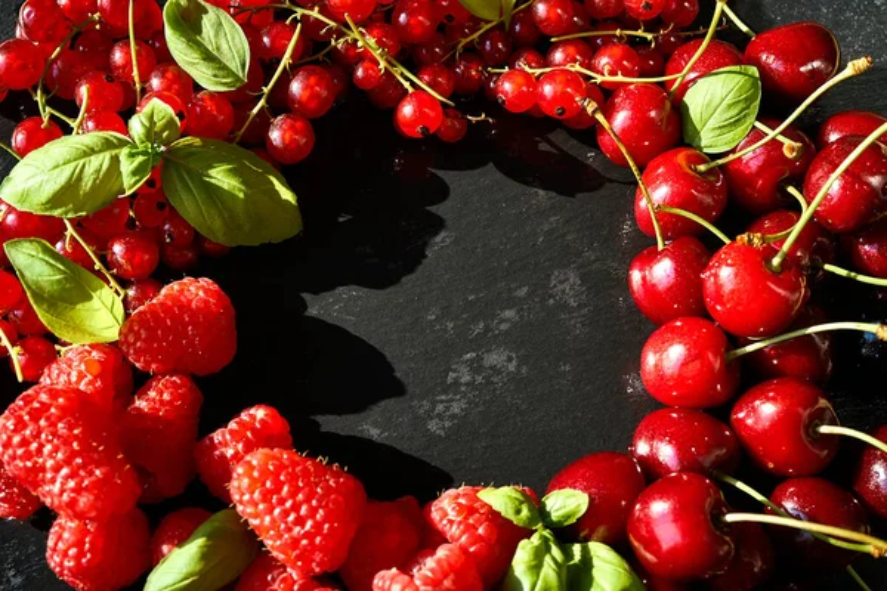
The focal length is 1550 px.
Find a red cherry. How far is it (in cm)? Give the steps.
Position in the image: (683, 443)
Edges: (631, 441), (738, 446)
Size in the image = sqrt((738 - 631)**2 + (446 - 441)**2) = 107 px
Actual size ~ 2.1 cm
Depth = focal length * actual size / size in the image = 1550 * 2.1 / 107 = 30.4 cm
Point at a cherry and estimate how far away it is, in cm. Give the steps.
Position in the image: (680, 528)
Edges: (664, 477), (698, 578)
Size in the image = sqrt((698 - 664)**2 + (578 - 477)**2) = 107 px
Actual size ~ 2.0 cm
Depth = focal length * actual size / size in the image = 1550 * 2.0 / 107 = 29.0 cm
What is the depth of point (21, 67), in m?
0.327
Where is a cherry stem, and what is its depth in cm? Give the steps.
Position in the image: (796, 113)
Edges: (699, 173), (871, 58)
Size in the image = sqrt((871 - 699)**2 + (173 - 58)**2) = 207 px
Actual size ~ 3.9 cm
Depth = focal length * actual size / size in the image = 1550 * 3.9 / 207 = 29.2 cm
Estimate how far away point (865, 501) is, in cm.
30.5
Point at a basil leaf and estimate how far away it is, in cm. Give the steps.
Position in the image: (229, 192)
Edges: (163, 155), (299, 231)
Size in the image = sqrt((299 - 163)**2 + (231 - 155)**2) = 156 px
Actual size ~ 3.2 cm
Depth = focal length * actual size / size in the image = 1550 * 3.2 / 156 = 31.8 cm
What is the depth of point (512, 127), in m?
0.344
